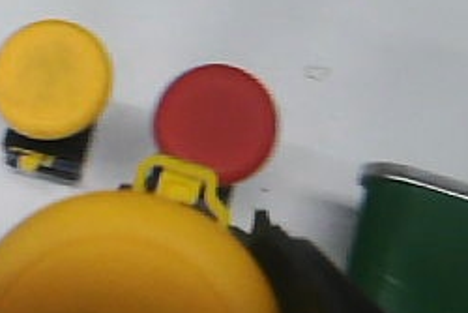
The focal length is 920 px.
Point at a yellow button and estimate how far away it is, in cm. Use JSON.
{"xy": [53, 70], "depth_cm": 28.2}
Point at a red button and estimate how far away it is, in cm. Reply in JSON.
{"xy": [214, 117], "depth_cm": 27.8}
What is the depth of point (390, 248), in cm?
27.0
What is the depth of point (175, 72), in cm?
35.6
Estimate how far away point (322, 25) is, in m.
0.361
